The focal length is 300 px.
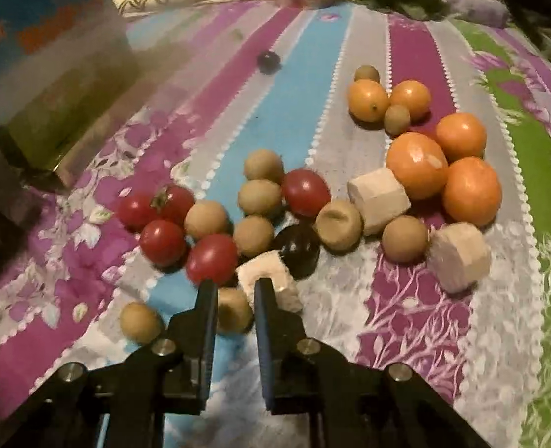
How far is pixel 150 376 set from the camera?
2.47 inches

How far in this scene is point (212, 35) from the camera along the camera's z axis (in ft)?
1.28

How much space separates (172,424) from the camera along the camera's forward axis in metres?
0.11

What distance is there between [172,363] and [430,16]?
21.95 inches

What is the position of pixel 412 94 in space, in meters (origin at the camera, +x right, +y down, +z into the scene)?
(0.110, -0.099, 0.204)

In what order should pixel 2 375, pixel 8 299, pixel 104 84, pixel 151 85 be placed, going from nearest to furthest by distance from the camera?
1. pixel 2 375
2. pixel 8 299
3. pixel 104 84
4. pixel 151 85

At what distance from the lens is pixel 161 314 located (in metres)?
0.15

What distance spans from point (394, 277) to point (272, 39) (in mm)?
342

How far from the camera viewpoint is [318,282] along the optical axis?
0.15 m

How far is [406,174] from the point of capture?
15.4 centimetres

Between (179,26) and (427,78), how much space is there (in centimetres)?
44.7

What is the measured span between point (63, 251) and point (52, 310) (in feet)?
0.16

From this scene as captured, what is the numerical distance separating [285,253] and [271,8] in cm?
50.6

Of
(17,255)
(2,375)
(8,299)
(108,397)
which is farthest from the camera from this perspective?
(17,255)

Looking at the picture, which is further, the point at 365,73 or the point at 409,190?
the point at 365,73

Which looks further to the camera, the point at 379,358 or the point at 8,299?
the point at 8,299

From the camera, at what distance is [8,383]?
113 millimetres

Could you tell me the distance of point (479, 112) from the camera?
0.685 ft

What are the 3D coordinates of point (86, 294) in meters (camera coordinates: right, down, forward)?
(-0.122, 0.048, 0.165)

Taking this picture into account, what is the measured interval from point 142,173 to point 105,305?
10.8cm

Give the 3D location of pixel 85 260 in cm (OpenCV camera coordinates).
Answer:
(-13.0, 2.6, 17.8)

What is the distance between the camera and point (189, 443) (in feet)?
0.35

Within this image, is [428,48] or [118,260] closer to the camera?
[118,260]
